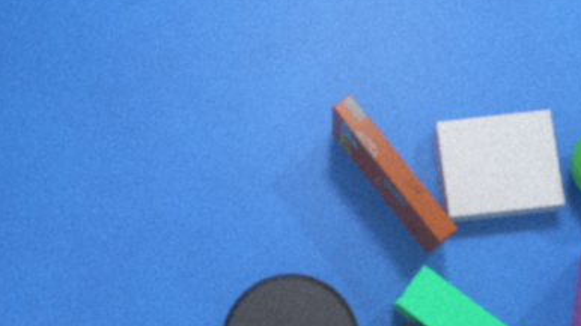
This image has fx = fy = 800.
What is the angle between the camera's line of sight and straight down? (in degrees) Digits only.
15

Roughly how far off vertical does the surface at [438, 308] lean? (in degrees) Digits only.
90

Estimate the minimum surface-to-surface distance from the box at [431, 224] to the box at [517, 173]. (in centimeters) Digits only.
0.9

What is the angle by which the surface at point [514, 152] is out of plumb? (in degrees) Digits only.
90

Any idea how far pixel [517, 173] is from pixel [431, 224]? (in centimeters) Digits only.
8.1

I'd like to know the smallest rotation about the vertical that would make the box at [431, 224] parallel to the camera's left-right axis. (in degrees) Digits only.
53

